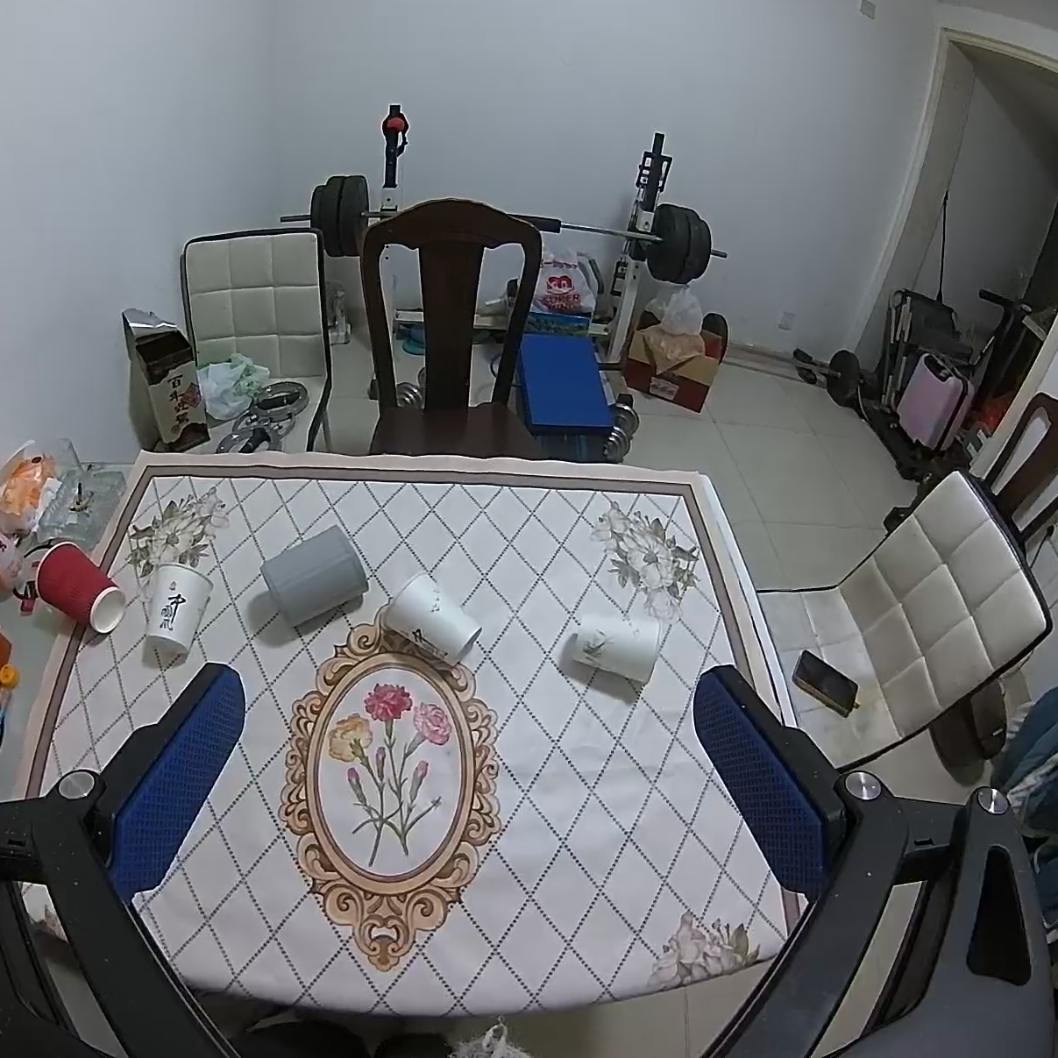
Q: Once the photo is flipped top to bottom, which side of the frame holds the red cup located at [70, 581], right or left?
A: left
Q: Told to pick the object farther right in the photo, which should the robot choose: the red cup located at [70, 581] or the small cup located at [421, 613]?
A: the small cup
